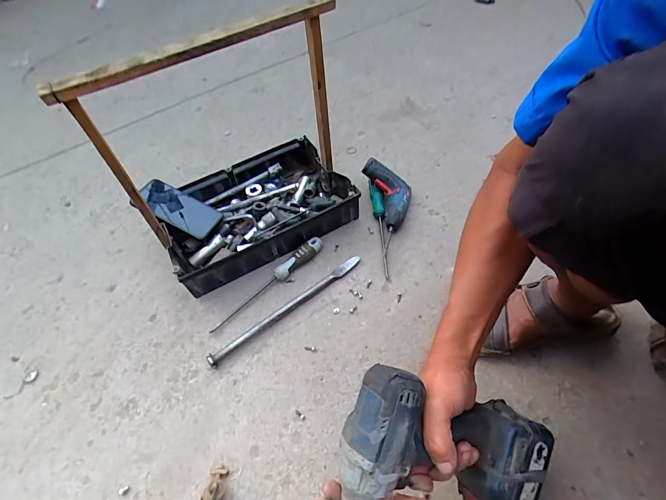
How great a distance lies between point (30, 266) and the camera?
709 mm

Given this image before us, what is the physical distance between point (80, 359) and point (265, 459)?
0.359 m

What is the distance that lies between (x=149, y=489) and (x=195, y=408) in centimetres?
11.1

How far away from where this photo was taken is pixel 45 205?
805 millimetres

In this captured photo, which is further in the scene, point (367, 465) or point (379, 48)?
point (379, 48)

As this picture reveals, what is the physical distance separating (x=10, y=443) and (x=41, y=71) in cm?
96.2

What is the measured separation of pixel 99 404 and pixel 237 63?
0.750 meters

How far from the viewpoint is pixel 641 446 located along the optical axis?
0.479 metres

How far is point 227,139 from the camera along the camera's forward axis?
2.823 ft

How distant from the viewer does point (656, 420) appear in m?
0.494

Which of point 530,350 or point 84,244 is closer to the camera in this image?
point 530,350

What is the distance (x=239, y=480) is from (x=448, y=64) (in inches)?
40.83

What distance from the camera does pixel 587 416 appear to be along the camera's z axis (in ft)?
1.657

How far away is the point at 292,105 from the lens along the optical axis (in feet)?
2.910

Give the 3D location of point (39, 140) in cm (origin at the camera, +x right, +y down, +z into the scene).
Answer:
(-73.1, -27.2, 90.3)

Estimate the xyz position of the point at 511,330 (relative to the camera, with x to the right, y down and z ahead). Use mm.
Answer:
(265, 120, 539)

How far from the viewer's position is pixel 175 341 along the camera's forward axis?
0.621 metres

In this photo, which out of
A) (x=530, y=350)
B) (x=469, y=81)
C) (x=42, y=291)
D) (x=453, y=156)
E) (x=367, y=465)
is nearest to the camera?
(x=367, y=465)

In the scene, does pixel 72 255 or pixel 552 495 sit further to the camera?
pixel 72 255

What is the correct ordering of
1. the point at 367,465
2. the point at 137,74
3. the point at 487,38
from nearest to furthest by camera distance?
the point at 367,465
the point at 137,74
the point at 487,38

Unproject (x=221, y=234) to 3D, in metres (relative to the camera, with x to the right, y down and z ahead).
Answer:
(-0.217, -0.030, 0.702)

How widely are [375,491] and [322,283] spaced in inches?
14.94

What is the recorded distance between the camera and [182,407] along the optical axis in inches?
21.92
